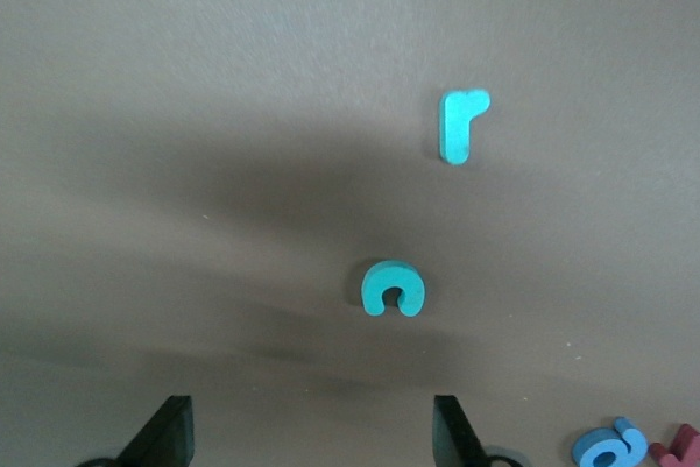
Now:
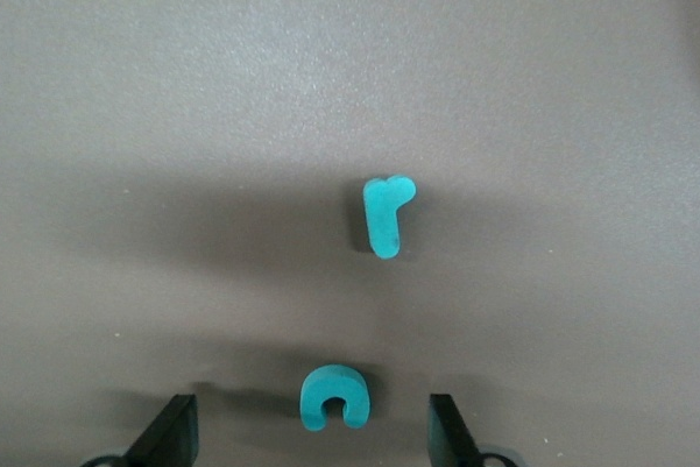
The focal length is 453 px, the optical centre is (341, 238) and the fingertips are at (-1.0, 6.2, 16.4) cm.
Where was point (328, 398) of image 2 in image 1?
[389, 287]
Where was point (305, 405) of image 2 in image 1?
[367, 292]
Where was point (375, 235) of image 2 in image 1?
[448, 142]
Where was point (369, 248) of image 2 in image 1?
[442, 154]
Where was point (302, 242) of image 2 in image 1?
[381, 144]
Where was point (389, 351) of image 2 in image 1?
[446, 251]
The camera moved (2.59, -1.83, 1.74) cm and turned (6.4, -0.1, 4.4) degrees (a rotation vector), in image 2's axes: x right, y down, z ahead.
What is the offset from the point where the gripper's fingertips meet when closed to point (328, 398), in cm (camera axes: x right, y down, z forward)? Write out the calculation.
Match in image 1: (389, 287)
Lens distortion: small
Without the rotation = (389, 287) rotated by (-6.4, 0.1, -4.4) degrees = (396, 335)
Parallax in x = 396 - 328 = 68 px
Pixels from centre = 396 - 341 = 55 px
Depth = (focal length × move right - pixels from centre × move ahead) / parallax = (453 × 2.59 - 55 × 1.74) / 68 = (1173.27 - 95.7) / 68 = 1077.57 / 68 = 15.8 cm
Right of the camera = (x - centre x) × depth / focal length = (328 - 341) × 15.8 / 453 = -0.5 cm
Down from the camera = (y - centre y) × depth / focal length = (398 - 238) × 15.8 / 453 = 5.6 cm
From the fingertips = (right, down, depth) - fingertips = (-0.5, 5.6, 15.8) - (-1.0, 6.2, 16.4) = (0.5, -0.6, -0.6) cm
Between the fingers? yes
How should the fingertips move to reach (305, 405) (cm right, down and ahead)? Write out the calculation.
Match in image 1: (367, 292)
Lens distortion: small
Without the rotation = (367, 292) rotated by (-6.4, 0.1, -4.4) degrees = (374, 342)
Parallax in x = 374 - 305 = 69 px
Pixels from centre = 374 - 341 = 33 px
Depth = (focal length × move right - pixels from centre × move ahead) / parallax = (453 × 2.59 - 33 × 1.74) / 69 = (1173.27 - 57.42) / 69 = 1115.85 / 69 = 16.2 cm
Right of the camera = (x - centre x) × depth / focal length = (305 - 341) × 16.2 / 453 = -1.3 cm
Down from the camera = (y - centre y) × depth / focal length = (405 - 238) × 16.2 / 453 = 6.0 cm
From the fingertips = (right, down, depth) - fingertips = (-1.3, 6.0, 16.2) - (-1.0, 6.2, 16.4) = (-0.3, -0.2, -0.2) cm
Between the fingers? yes
